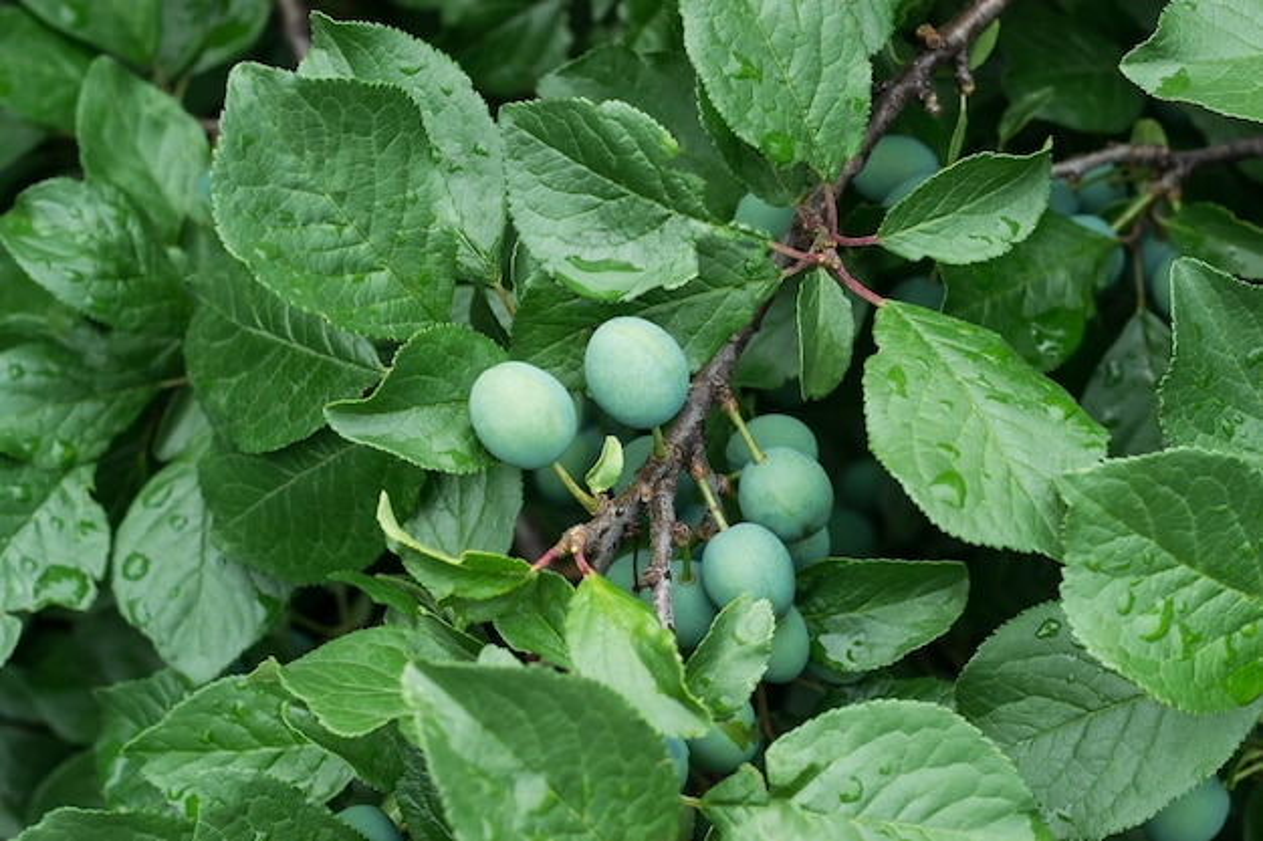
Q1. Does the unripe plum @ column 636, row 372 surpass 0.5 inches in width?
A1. Yes.

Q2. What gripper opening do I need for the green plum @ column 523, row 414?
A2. 0.9 inches.

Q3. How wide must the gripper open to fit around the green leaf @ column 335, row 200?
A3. 1.9 inches.

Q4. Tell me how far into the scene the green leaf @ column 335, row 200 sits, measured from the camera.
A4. 18.3 inches.

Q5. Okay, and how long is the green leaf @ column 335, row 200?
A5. 2.7 inches.

